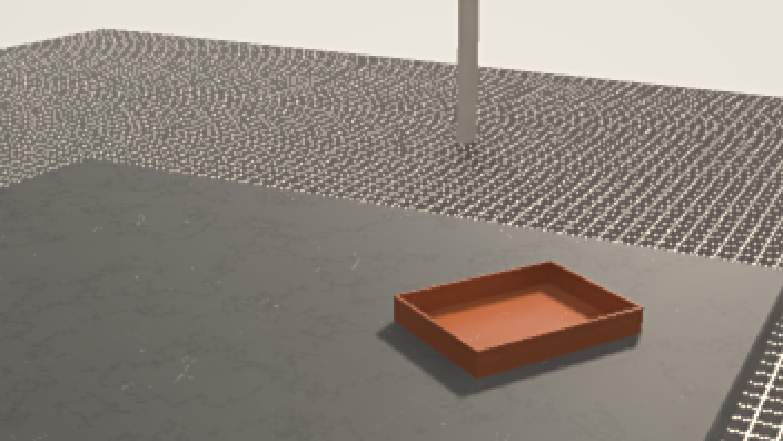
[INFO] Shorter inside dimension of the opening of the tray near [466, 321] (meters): 0.11
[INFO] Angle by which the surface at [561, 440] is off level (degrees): 0
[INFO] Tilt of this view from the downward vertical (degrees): 71
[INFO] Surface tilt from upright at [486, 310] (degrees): 89
